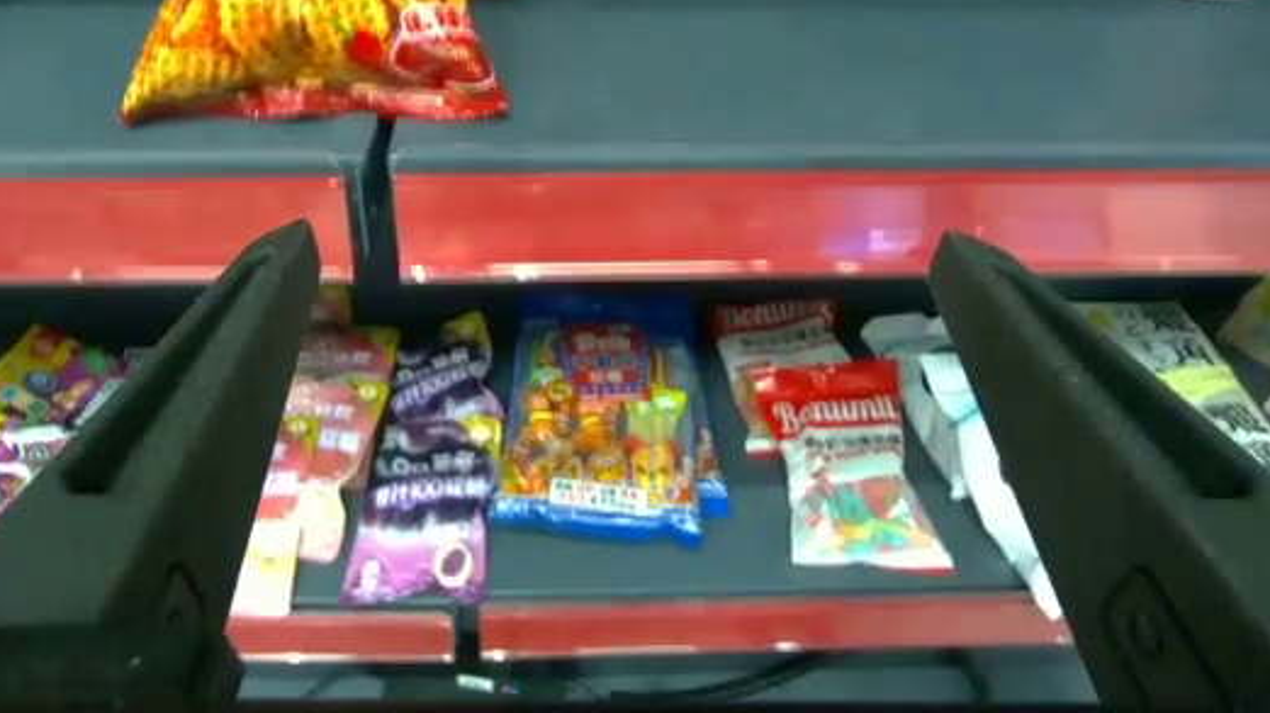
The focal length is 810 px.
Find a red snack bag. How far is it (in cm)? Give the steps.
Pixel: (828, 405)
Edges: (825, 365), (872, 564)
Size in pixels = sqrt((872 - 825)^2 + (564 - 365)^2) = 204 px
Real size: about 15.7 cm
Distance from the camera = focal length * real size / size in pixels = 810 * 15.7 / 204 = 62.3 cm
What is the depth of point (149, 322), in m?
0.721
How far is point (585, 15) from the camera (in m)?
0.373
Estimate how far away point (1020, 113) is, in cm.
31.1
